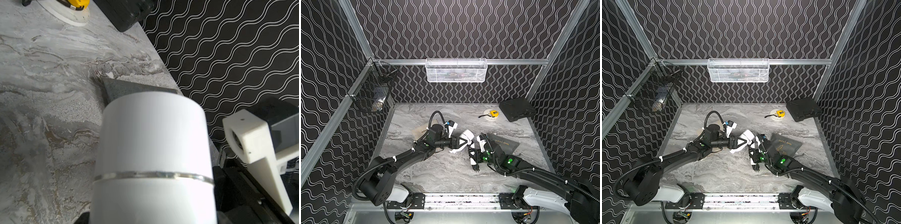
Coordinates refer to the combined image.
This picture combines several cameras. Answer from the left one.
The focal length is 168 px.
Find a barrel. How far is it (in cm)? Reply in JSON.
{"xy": [151, 168], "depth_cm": 6.9}
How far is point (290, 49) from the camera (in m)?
0.488
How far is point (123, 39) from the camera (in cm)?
48.7
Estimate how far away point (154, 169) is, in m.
0.069
